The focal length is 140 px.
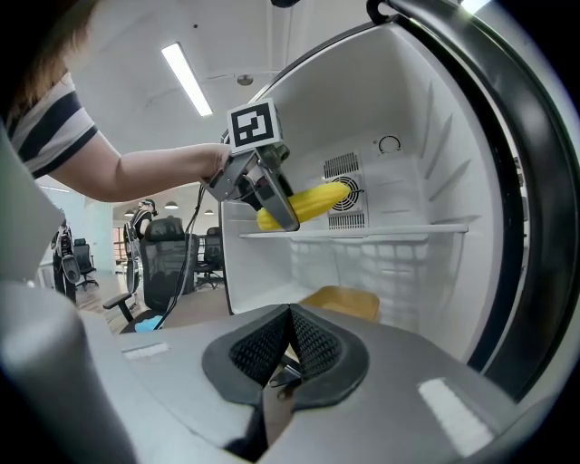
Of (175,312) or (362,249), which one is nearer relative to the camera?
(362,249)

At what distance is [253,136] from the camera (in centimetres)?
14.4

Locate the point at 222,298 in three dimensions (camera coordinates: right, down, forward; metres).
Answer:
(-0.250, 0.242, 0.445)

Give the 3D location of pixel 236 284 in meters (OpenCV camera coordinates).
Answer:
(-0.127, 0.120, 0.297)

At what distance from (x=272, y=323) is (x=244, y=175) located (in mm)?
182

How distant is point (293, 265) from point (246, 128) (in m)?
0.37

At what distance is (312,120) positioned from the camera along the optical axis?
23.3 cm

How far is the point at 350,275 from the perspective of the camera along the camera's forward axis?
30.6cm

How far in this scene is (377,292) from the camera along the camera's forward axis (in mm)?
262

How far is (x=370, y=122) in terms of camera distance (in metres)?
0.22

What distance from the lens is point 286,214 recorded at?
188 millimetres

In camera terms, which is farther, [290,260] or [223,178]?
[290,260]

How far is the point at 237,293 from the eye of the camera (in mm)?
298

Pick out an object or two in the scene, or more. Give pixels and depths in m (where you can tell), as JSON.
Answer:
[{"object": "open white fridge", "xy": [416, 119]}, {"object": "round fan grille", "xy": [353, 197], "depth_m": 0.286}, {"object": "white wire shelf", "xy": [362, 233]}, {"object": "yellow corn cob", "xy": [308, 204], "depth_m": 0.198}, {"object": "yellow-brown tray", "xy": [343, 300], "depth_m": 0.251}, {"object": "dark door seal", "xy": [509, 199]}]

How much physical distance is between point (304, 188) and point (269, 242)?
18.4 centimetres

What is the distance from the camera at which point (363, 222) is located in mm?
285

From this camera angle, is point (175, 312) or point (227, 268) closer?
point (227, 268)

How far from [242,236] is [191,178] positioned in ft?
0.52
